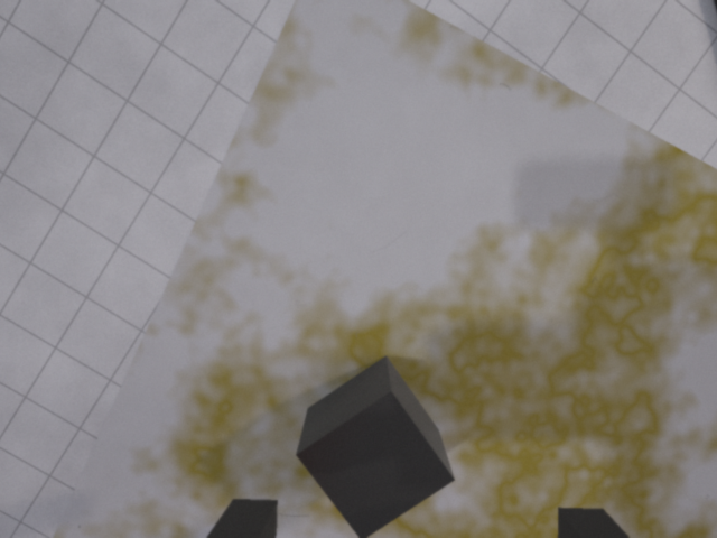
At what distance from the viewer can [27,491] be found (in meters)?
0.236

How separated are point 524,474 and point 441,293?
0.092 m

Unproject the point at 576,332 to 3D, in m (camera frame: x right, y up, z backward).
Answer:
(0.095, -0.028, -0.224)

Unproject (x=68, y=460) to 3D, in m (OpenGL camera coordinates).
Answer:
(-0.126, -0.083, -0.234)

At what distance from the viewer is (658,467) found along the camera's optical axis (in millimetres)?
233

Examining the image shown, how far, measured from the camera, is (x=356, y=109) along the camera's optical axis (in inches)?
8.32

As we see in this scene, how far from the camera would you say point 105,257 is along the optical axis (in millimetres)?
221

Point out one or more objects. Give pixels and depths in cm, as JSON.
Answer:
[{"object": "block", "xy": [373, 448], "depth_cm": 18.8}]

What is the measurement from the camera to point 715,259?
0.718ft

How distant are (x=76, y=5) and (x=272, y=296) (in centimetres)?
13.6

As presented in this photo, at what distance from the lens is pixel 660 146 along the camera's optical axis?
21.2 cm

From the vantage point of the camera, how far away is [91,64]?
0.210 meters

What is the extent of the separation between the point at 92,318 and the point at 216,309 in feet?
0.171

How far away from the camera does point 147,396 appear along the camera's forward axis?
22.9cm

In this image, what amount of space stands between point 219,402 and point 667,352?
0.198 m
